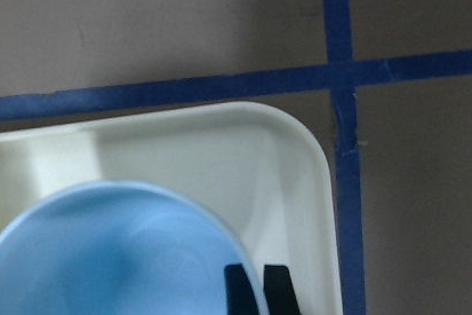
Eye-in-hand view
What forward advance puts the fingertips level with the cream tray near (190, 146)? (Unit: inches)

2.4

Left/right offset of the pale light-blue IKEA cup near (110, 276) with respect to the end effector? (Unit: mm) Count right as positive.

-52

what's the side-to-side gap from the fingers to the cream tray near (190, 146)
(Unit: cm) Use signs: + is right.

-2.3

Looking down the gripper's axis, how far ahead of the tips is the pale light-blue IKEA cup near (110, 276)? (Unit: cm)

3.6

